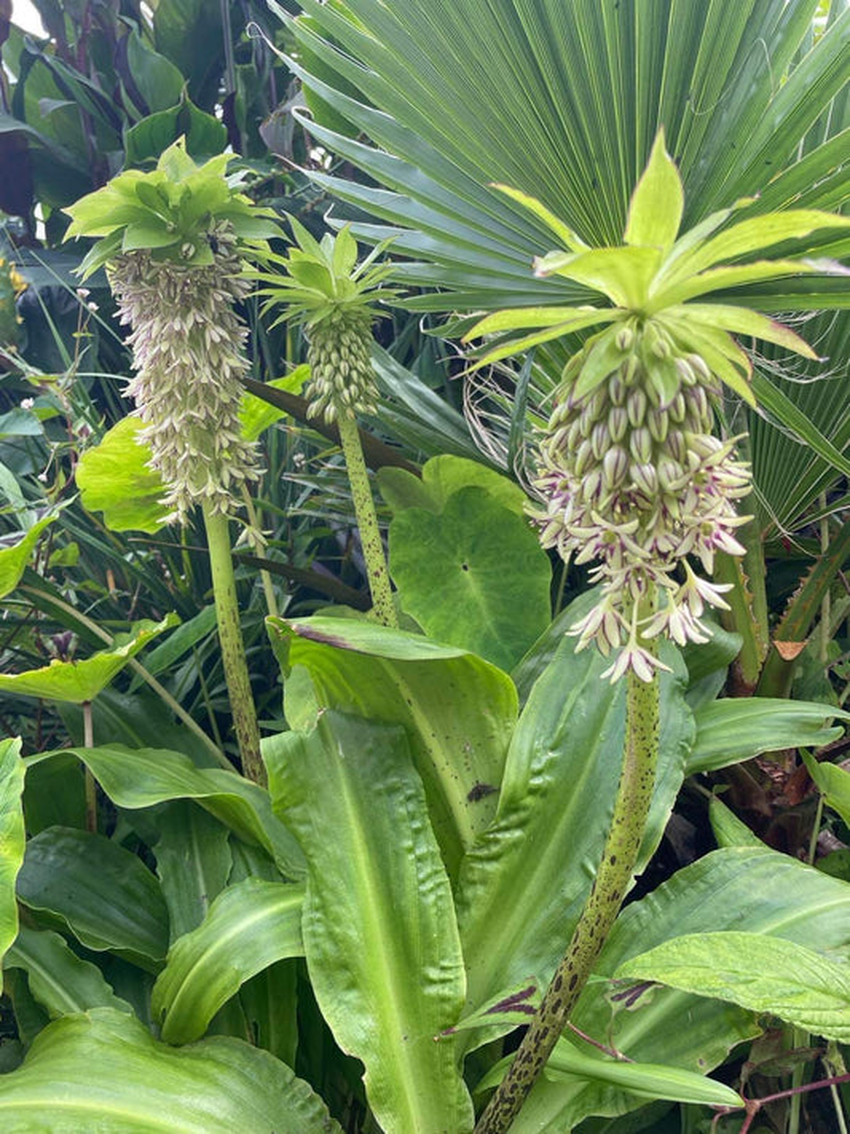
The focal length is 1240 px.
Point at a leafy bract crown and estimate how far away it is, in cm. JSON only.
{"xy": [168, 212], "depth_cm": 67.8}
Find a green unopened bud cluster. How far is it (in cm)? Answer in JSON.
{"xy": [641, 493], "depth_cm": 46.5}
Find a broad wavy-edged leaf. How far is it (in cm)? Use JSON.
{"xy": [557, 814], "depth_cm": 65.2}
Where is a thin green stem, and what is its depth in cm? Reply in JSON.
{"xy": [233, 645], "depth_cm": 75.1}
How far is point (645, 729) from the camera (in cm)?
49.0
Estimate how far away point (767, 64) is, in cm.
62.7
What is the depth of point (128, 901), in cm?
71.6
